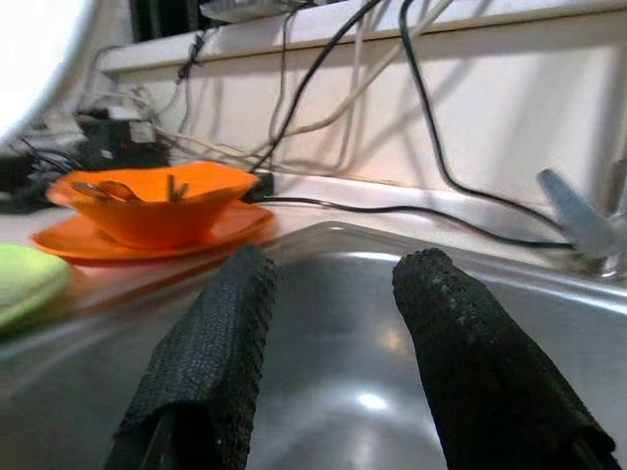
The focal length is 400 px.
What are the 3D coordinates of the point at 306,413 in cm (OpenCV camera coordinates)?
(-0.4, 17.3, 37.5)

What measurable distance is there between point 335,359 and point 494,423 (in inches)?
12.97

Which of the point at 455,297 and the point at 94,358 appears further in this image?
the point at 94,358

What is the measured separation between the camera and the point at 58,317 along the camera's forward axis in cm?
25.2

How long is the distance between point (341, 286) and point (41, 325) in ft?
0.769

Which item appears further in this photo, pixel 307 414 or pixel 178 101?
pixel 178 101

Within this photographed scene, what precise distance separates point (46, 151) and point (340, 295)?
1.872 ft

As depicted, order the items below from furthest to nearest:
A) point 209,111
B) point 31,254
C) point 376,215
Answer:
point 209,111
point 376,215
point 31,254

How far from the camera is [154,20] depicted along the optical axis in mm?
736

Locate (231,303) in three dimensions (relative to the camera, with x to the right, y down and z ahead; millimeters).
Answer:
(-14, 13, 72)

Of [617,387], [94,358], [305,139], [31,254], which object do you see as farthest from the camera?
[305,139]

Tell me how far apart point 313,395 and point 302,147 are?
32.7 cm

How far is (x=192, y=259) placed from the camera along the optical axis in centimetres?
34.9

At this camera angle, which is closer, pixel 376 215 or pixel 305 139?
pixel 376 215

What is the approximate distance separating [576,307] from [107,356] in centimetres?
32.7

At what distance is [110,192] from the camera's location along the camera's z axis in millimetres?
319

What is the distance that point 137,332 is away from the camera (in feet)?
0.859

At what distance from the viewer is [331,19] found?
1.442 ft

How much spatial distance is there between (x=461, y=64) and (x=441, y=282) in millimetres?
373

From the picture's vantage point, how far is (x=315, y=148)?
1.760 ft

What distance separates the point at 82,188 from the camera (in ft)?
1.096

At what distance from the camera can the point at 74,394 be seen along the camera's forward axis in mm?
229

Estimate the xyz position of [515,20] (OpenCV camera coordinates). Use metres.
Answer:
(0.180, -0.186, 0.340)
